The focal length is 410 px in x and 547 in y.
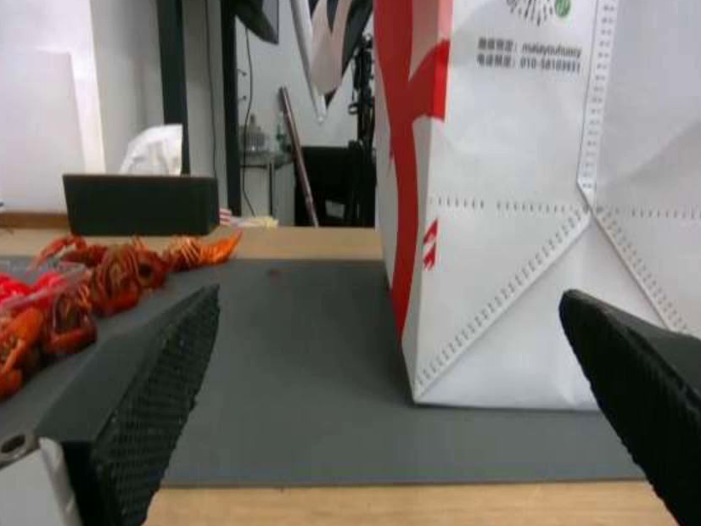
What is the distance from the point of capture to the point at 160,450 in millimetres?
90

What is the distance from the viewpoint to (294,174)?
2.717 metres

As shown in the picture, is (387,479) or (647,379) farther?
(387,479)

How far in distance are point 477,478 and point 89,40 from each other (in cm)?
86.2

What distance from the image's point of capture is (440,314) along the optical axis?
24.2cm

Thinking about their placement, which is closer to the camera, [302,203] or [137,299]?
[137,299]

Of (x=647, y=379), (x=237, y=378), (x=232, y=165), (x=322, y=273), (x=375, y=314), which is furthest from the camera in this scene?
(x=232, y=165)

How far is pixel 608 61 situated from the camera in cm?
22.0

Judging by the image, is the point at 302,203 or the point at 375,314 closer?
the point at 375,314

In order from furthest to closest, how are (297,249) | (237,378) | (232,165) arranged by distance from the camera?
1. (232,165)
2. (297,249)
3. (237,378)

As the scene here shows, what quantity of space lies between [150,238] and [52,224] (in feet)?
0.739

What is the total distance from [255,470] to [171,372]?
0.126m

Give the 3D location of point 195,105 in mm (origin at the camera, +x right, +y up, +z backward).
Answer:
(-391, 298, -1054)

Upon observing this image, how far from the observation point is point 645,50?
21.8cm

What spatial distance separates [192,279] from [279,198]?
182.1 centimetres

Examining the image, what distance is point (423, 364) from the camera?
24.7cm

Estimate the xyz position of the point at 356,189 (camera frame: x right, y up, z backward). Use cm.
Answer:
(3.2, 31.0, -235.6)

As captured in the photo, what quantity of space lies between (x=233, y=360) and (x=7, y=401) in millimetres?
141

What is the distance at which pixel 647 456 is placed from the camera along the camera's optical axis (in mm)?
89

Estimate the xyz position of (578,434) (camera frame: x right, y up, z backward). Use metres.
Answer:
(0.131, -0.074, -0.233)

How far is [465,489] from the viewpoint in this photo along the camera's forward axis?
0.196 meters

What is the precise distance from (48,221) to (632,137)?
35.47 inches

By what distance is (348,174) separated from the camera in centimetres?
279.7
